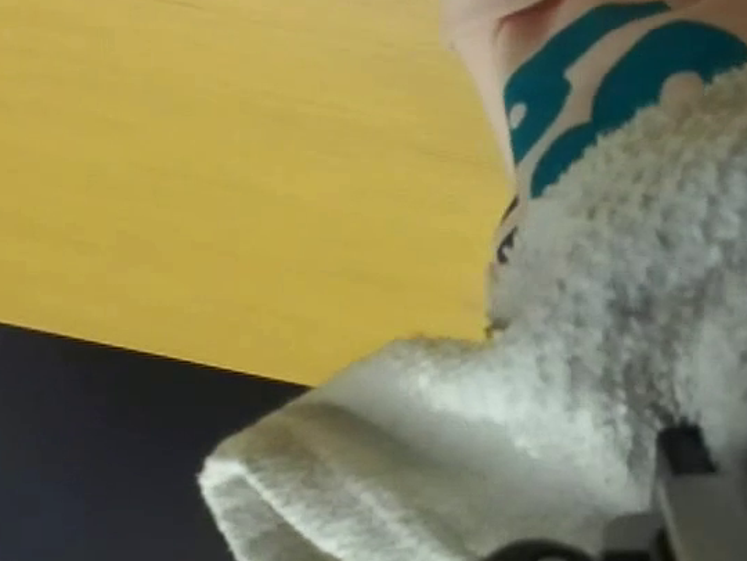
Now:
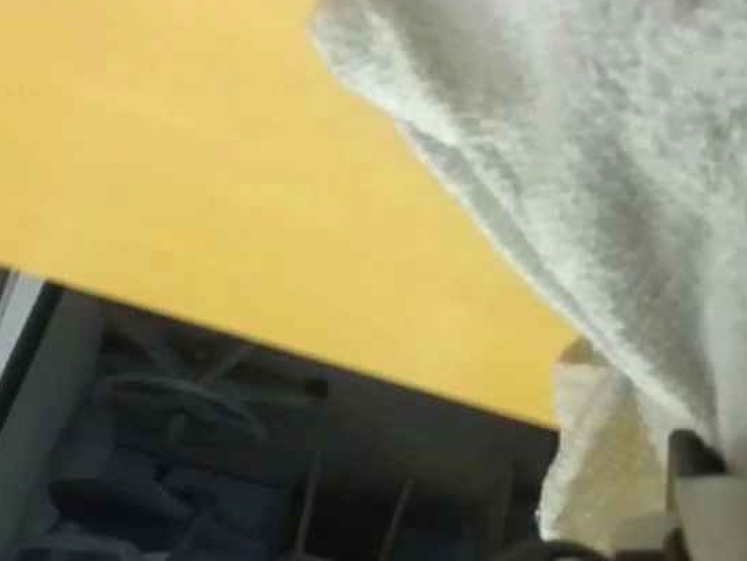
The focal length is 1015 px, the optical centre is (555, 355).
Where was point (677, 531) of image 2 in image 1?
on the gripper
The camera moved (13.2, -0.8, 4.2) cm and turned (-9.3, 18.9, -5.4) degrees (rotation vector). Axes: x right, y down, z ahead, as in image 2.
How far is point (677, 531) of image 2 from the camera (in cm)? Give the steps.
In image 1: it moves with the camera, so can't triangulate
Depth: about 12.8 cm
